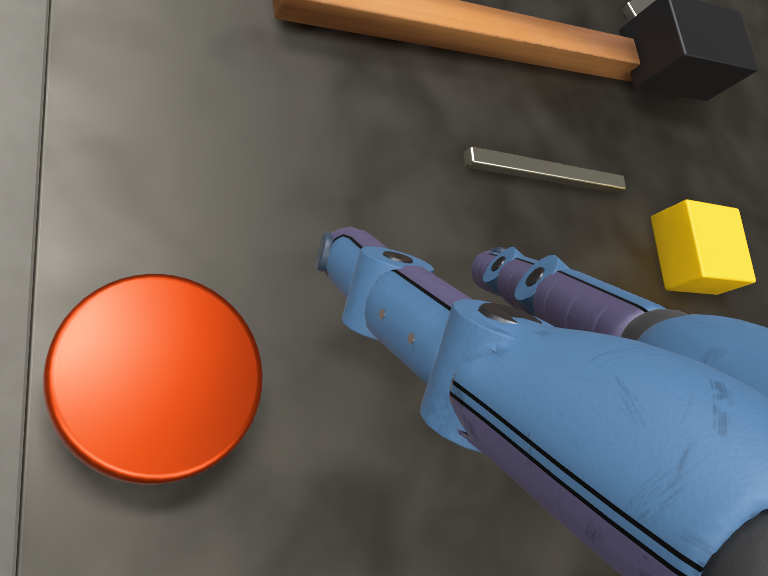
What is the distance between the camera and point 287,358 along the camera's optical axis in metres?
0.365

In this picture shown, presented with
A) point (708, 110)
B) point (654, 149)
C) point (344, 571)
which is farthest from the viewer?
point (708, 110)

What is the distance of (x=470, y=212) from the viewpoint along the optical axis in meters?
0.454

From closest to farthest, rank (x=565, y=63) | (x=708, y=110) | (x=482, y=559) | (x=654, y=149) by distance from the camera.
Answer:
(x=482, y=559)
(x=565, y=63)
(x=654, y=149)
(x=708, y=110)

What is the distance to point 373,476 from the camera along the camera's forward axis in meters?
0.369

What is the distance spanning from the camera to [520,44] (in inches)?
19.45

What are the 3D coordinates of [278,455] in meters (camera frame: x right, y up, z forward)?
(-0.052, -0.083, 0.349)

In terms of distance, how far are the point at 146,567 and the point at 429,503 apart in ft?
0.486

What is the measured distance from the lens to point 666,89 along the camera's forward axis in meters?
0.564

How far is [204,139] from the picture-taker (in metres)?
0.379

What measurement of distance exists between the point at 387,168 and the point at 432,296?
0.309 metres

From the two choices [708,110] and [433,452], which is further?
[708,110]

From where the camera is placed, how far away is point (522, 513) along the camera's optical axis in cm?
40.7

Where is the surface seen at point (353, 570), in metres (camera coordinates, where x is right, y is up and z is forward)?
(-0.015, -0.141, 0.350)

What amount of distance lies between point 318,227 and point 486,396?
298 mm

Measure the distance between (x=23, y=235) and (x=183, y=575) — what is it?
1.079 meters

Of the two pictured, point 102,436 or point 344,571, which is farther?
point 344,571

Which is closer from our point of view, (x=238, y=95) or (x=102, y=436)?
(x=102, y=436)

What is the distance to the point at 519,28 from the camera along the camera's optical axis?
1.615ft

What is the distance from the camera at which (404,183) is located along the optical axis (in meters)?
0.435

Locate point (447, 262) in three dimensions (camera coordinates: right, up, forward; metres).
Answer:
(0.039, 0.016, 0.433)

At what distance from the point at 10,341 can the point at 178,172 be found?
3.150 ft

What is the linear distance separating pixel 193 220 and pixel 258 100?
87mm
